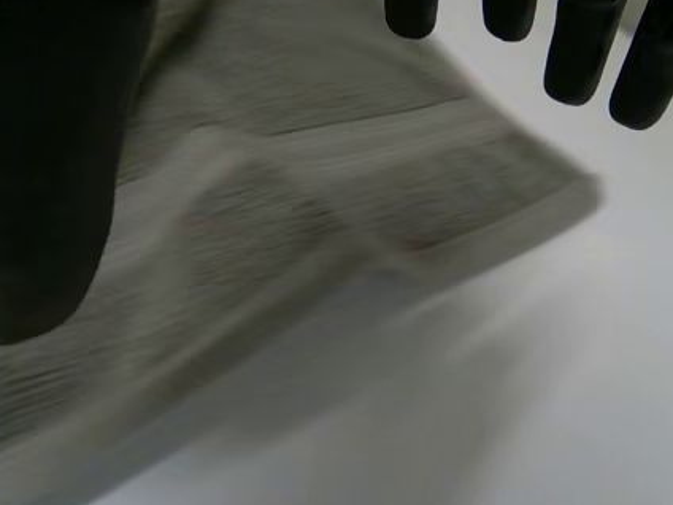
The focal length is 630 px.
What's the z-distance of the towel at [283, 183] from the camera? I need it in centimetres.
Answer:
24.9 centimetres, roughly.
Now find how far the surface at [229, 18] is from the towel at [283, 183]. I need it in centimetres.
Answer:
That's roughly 12.1 centimetres.
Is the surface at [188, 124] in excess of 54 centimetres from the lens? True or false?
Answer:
False.
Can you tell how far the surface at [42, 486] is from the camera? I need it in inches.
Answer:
Depth: 6.2 inches.
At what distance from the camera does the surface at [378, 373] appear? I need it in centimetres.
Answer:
Approximately 20.9 centimetres.
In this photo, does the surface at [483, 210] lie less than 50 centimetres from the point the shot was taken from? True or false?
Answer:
True.
